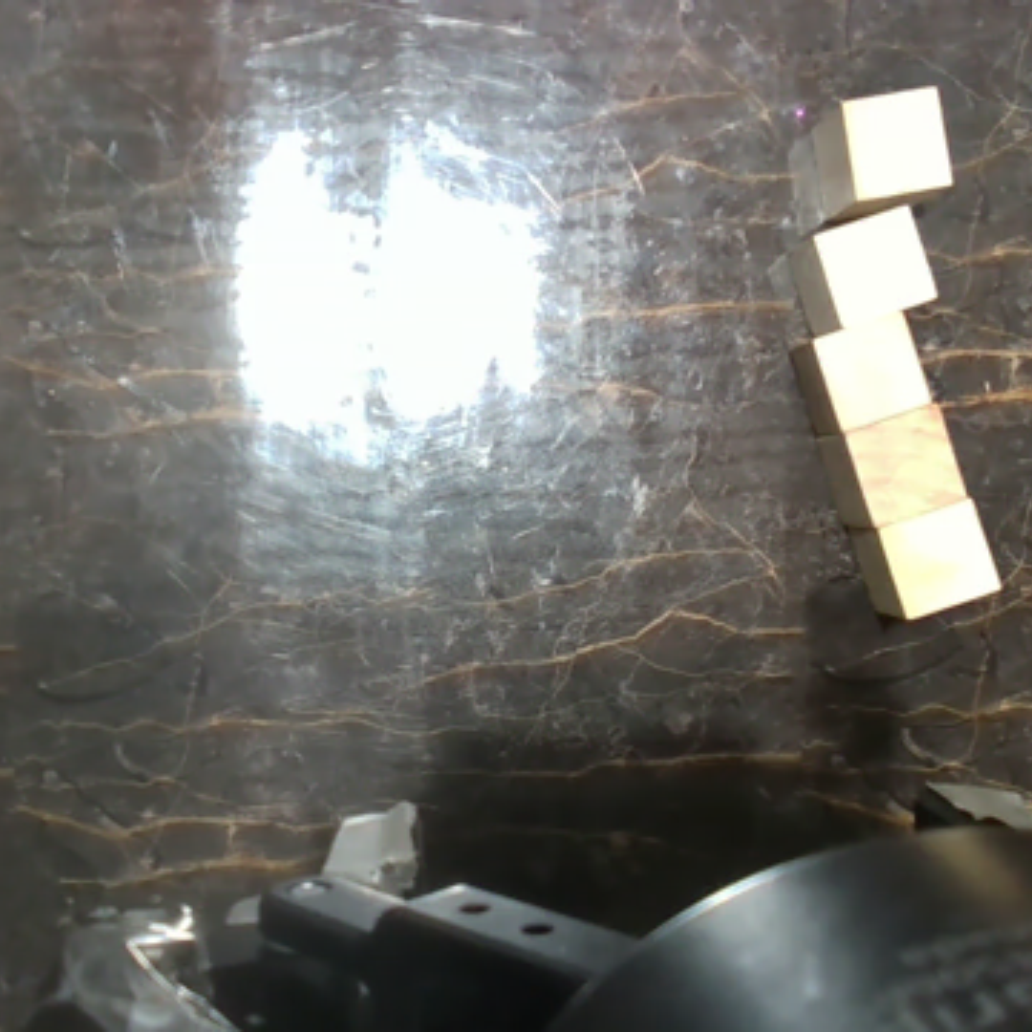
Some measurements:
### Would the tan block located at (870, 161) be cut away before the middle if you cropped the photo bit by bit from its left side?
No

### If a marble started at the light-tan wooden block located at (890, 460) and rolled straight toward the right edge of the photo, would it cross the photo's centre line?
No

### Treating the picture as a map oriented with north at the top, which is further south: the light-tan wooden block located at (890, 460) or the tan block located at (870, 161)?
The light-tan wooden block

